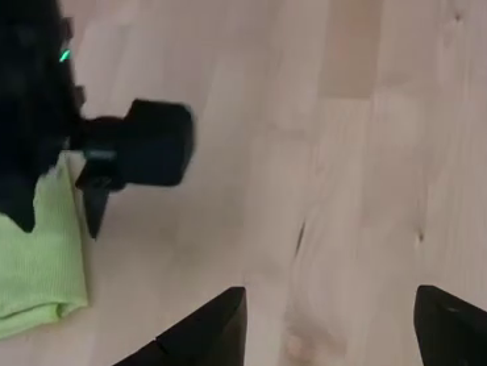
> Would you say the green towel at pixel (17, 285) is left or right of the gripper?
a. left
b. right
a
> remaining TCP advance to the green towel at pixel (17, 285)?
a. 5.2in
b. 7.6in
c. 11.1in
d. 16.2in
b
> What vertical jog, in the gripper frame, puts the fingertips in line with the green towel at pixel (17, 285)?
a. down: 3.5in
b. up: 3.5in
a
